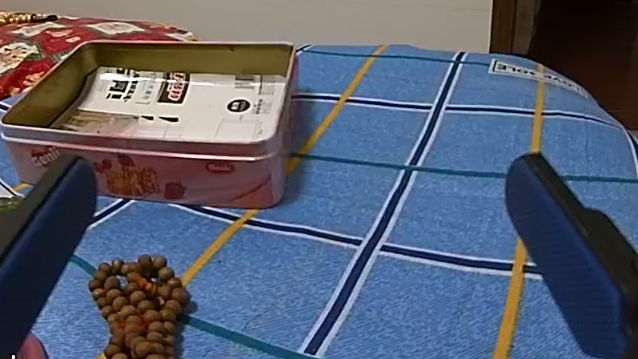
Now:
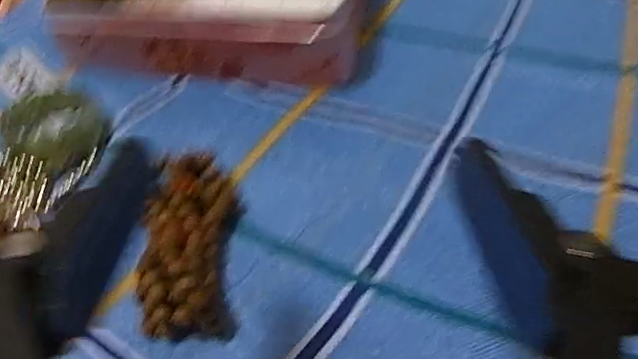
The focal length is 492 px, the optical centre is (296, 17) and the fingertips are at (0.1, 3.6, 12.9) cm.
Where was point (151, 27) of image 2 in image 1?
[100, 142]
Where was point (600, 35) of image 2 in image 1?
[507, 150]
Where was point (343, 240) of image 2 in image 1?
[283, 329]
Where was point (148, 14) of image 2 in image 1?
[96, 133]
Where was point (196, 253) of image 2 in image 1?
[157, 338]
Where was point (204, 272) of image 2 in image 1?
[166, 354]
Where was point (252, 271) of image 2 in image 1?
[205, 356]
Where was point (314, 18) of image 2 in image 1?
[248, 144]
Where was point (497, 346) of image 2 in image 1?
out of view
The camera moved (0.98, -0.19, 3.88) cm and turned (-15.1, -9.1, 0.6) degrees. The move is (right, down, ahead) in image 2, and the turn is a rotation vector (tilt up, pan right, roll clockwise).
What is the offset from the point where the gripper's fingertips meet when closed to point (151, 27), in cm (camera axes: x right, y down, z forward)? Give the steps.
In image 1: (100, 142)
Lens distortion: too large to triangulate
Depth: about 27.2 cm
Right of the camera: about -8.3 cm
Down from the camera: about 0.6 cm
From the fingertips = (right, down, depth) - fingertips = (-8.3, 0.6, 27.2) - (0.1, 3.6, 12.9) = (-8.4, -3.0, 14.3) cm
Would the fingertips close on that exact spot? no
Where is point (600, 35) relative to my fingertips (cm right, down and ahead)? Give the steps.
In image 1: (507, 150)
Lens distortion: too large to triangulate
Depth: about 25.2 cm
Right of the camera: about 18.1 cm
Down from the camera: about 1.1 cm
From the fingertips = (right, down, depth) - fingertips = (18.1, 1.1, 25.2) - (0.1, 3.6, 12.9) = (18.0, -2.5, 12.3) cm
Would the fingertips close on that exact spot? no
